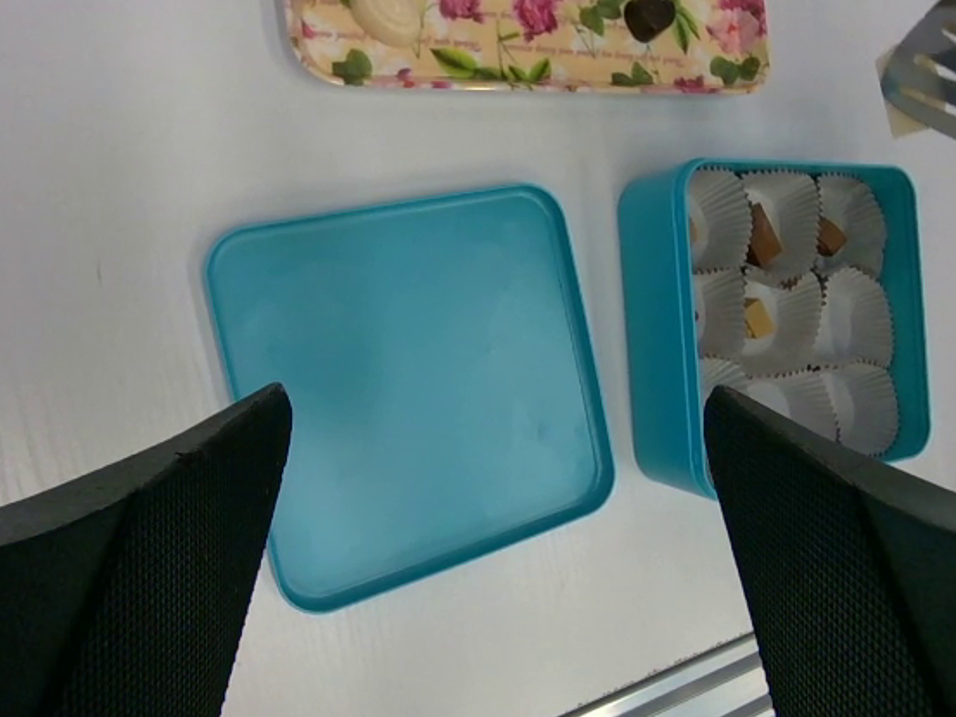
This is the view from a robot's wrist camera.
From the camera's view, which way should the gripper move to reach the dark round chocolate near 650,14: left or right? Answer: right
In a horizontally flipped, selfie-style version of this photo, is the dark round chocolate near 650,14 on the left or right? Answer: left
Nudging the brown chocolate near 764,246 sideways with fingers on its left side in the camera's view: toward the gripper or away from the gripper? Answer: away from the gripper
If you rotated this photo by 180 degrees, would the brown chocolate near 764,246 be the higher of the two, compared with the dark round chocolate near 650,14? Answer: yes
